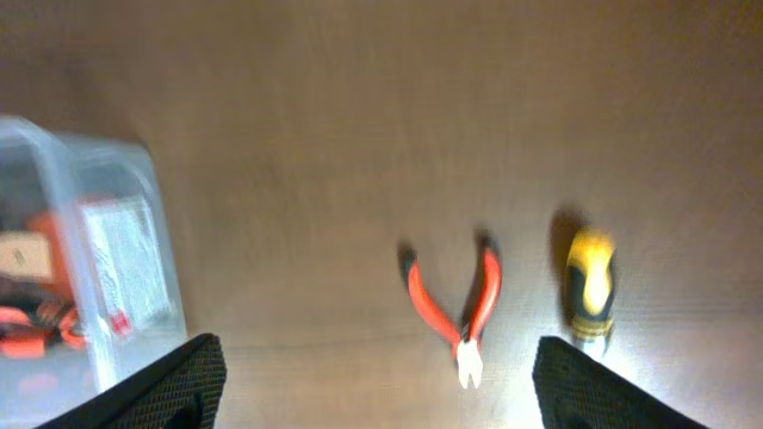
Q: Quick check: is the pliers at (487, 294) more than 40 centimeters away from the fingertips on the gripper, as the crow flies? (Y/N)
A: N
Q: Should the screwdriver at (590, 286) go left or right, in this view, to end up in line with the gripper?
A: Left
